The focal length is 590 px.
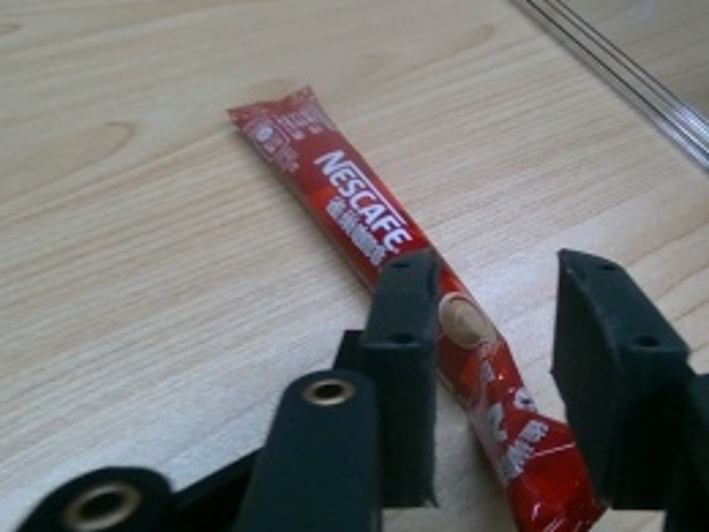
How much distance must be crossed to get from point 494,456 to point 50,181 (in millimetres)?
138

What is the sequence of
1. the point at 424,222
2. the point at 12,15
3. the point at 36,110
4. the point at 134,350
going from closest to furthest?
the point at 134,350 < the point at 424,222 < the point at 36,110 < the point at 12,15

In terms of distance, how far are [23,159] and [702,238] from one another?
19.6 centimetres

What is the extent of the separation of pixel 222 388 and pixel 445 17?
0.17m

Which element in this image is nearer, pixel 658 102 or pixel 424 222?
pixel 424 222

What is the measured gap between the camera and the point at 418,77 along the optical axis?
0.21 m

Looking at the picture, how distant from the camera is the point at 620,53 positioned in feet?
0.70

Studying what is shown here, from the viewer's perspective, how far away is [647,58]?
212 millimetres

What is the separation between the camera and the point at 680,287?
6.05 inches

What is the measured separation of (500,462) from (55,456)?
88 millimetres

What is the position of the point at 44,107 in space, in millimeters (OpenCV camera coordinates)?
(-91, -47, 189)

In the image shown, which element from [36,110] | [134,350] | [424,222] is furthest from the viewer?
[36,110]

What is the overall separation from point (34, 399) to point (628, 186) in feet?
0.55

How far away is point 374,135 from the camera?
187mm

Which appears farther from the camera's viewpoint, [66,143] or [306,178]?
[66,143]

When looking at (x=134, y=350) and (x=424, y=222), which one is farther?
(x=424, y=222)

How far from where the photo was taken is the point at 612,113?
7.81 inches

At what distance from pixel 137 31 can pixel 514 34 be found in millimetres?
137

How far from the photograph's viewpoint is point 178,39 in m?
0.21

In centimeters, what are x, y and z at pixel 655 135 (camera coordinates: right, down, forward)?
(10.5, -4.6, 19.2)

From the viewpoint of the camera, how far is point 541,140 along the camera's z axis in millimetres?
189

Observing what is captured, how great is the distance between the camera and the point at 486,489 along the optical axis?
4.79 inches

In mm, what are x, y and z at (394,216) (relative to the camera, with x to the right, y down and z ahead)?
(10, -12, 141)
